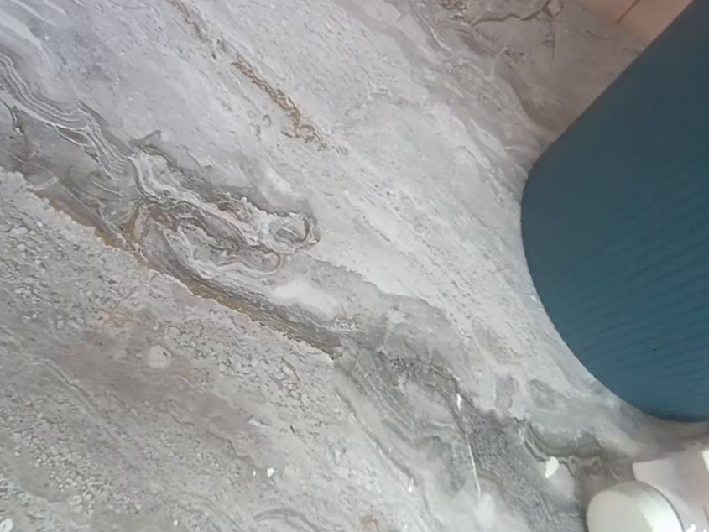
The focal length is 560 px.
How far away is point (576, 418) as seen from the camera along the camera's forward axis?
1.099 feet

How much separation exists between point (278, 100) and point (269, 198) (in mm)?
63

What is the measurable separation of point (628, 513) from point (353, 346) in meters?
0.151

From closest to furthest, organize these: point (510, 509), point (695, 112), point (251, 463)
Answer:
1. point (251, 463)
2. point (695, 112)
3. point (510, 509)

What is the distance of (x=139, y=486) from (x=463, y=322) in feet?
0.626

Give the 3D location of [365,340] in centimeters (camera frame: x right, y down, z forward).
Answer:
(0.4, 3.7, 29.6)

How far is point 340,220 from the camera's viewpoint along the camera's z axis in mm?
319

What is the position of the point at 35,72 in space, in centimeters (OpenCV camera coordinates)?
(-16.3, -9.1, 27.6)

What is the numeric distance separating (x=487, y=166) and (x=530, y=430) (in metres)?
0.160

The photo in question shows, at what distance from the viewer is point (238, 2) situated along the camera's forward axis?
1.152 ft

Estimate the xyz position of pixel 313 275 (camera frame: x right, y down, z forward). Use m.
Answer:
(-0.024, 0.006, 0.298)

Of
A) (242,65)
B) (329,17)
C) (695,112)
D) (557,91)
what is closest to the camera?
(695,112)

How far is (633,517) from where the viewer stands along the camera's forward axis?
280 millimetres

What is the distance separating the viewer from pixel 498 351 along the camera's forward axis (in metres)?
0.330

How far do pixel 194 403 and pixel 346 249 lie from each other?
0.381 feet

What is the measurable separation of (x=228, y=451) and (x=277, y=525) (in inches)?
1.46

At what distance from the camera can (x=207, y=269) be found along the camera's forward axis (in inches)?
10.78

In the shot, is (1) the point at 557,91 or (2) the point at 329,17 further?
(1) the point at 557,91

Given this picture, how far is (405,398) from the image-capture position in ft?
0.959

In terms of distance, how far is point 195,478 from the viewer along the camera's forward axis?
23.4cm

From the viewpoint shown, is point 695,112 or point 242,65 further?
point 242,65

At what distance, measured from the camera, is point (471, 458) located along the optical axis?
0.969ft

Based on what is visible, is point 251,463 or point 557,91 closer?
point 251,463
